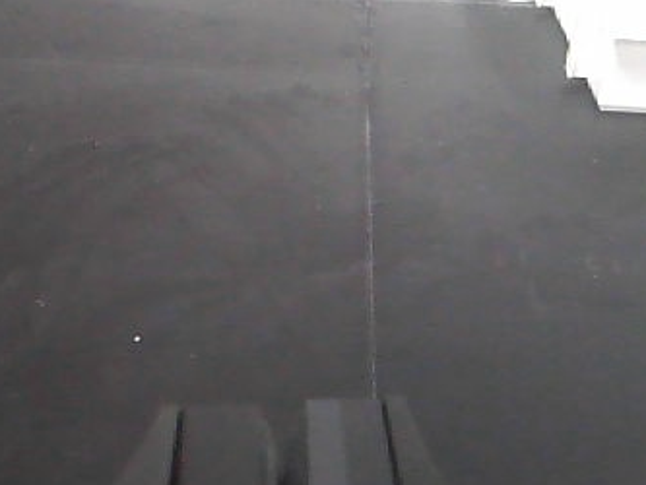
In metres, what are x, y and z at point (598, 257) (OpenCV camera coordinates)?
(0.125, 0.006, 0.442)

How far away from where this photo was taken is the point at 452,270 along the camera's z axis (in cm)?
42.7

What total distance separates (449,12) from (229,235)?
1.122ft

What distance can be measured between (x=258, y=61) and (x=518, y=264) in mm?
261

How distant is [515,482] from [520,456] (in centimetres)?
1.2

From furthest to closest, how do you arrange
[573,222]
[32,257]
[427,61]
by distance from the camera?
[427,61]
[573,222]
[32,257]

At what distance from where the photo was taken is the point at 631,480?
32.7 cm

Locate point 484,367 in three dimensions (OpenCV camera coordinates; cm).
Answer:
(6.2, 4.8, 37.2)

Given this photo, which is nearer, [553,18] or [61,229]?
[61,229]

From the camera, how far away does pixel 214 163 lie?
500mm

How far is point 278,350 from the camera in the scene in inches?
14.73

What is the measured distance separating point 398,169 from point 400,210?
4.2 centimetres

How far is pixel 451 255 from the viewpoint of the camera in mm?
437

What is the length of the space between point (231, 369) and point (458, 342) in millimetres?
91

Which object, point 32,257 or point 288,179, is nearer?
point 32,257

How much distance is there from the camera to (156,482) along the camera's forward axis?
0.092 meters

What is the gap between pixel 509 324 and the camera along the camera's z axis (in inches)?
15.57

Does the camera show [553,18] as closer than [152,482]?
No

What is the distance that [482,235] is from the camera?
17.79 inches

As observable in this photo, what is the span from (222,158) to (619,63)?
0.234 meters

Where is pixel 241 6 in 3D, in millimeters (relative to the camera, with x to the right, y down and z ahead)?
(-60, -174, 700)

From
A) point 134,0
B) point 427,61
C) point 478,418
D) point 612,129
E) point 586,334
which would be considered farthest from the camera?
point 134,0

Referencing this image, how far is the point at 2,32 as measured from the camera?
0.641 metres
